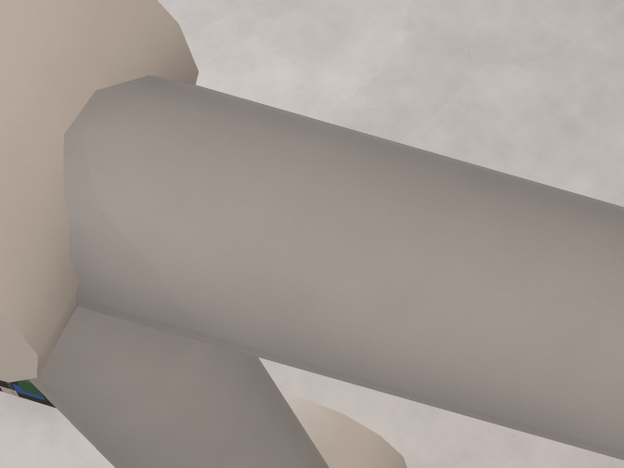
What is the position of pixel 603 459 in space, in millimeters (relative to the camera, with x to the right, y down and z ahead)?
(180, 139, 731)

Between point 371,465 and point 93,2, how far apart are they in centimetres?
31.4

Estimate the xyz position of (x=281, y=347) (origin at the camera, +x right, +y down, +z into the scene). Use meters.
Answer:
(-0.009, 0.033, 0.338)

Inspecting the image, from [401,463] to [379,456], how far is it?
0.061 ft

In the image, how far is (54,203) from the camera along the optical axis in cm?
31.5

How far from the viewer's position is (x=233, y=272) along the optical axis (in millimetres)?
323

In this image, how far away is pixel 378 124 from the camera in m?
0.848

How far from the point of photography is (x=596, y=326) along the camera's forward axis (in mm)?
325

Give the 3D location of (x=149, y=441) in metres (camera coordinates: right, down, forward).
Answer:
(-0.060, 0.076, 0.430)

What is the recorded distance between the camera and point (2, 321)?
30.8cm

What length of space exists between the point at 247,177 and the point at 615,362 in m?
0.113

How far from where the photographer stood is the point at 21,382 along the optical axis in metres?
0.712

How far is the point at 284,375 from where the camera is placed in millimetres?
753

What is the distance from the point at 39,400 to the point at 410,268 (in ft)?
1.534

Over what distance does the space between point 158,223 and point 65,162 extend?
0.030 metres

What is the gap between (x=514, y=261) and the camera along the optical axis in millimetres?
325

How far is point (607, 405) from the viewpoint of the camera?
33.1 cm

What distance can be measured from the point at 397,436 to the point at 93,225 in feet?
1.474
